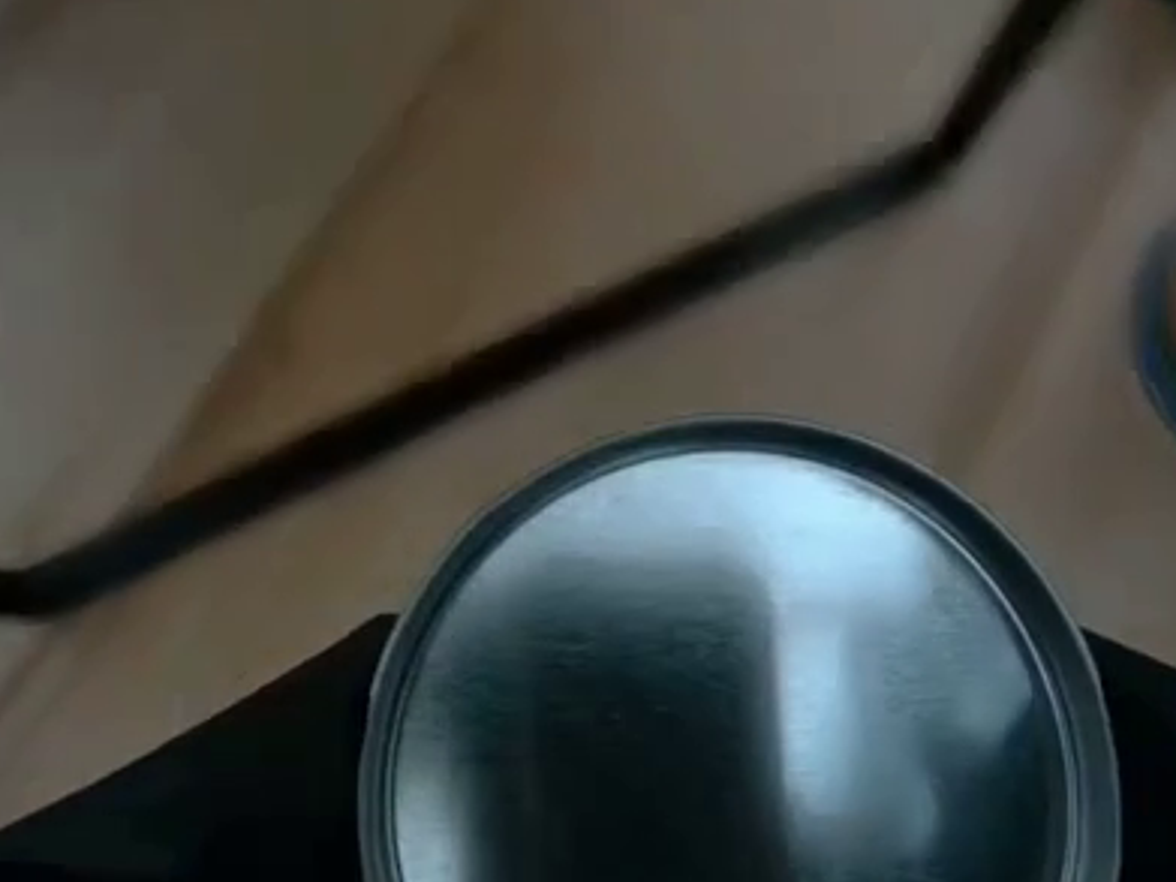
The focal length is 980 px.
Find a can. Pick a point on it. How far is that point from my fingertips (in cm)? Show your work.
Where the fingertips would meet: pixel (740, 670), depth ≈ 11.0 cm
Can: pixel (741, 808), depth ≈ 8.0 cm
Ahead = object depth - fingertip depth = 8.0 - 11.0 = -3.0 cm
Right of the fingertips ≈ -0.3 cm
Down from the fingertips ≈ 0.6 cm
Distance = sqrt(ahead^2 + right^2 + down^2) = sqrt((-3.0)^2 + (-0.3)^2 + 0.6^2) = 3.1 cm
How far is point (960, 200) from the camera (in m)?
0.21
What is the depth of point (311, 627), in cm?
18.4
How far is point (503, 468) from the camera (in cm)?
19.3
